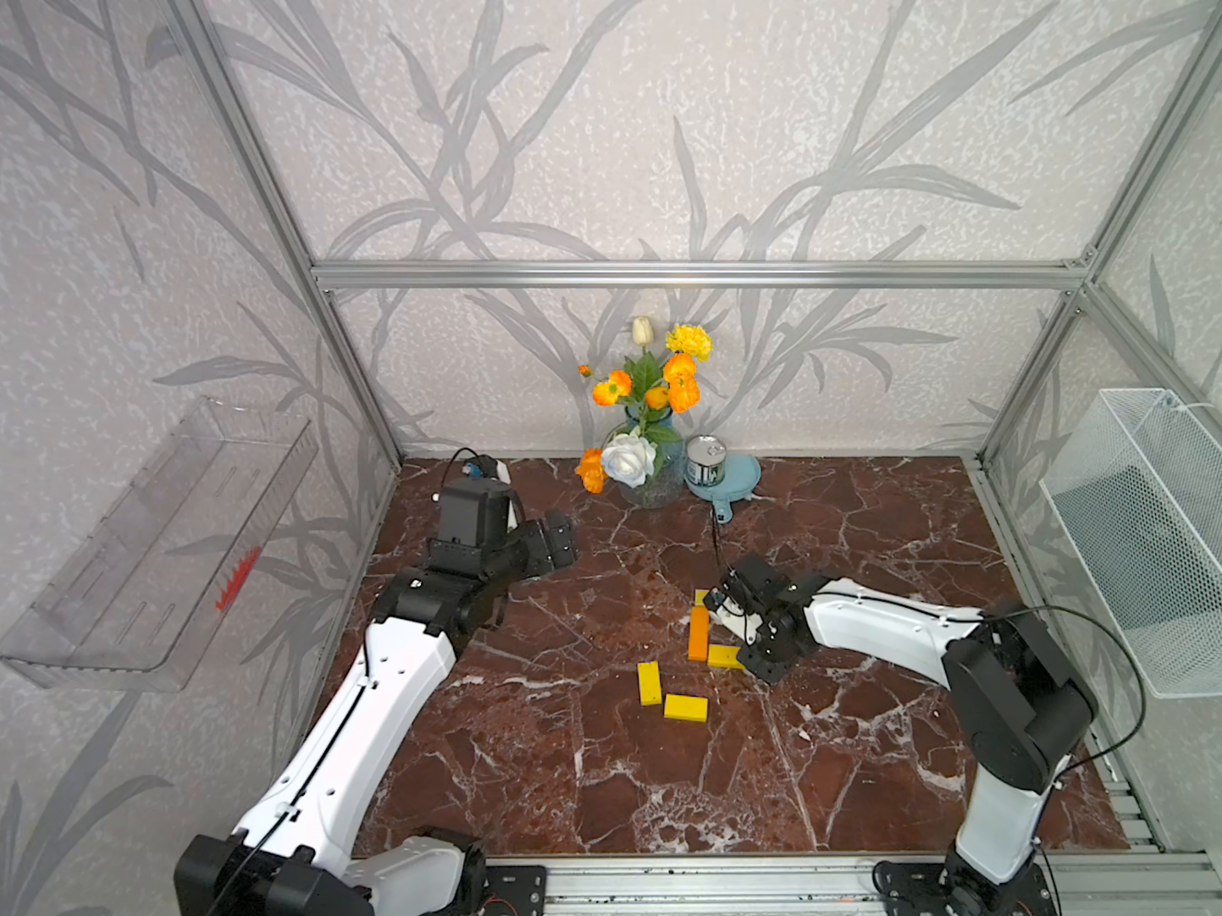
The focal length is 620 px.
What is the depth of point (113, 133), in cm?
64.4
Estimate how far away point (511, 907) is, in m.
0.736
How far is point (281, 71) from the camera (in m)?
0.767
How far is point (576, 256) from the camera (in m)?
0.960
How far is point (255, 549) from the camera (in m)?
0.695
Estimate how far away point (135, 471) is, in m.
0.676
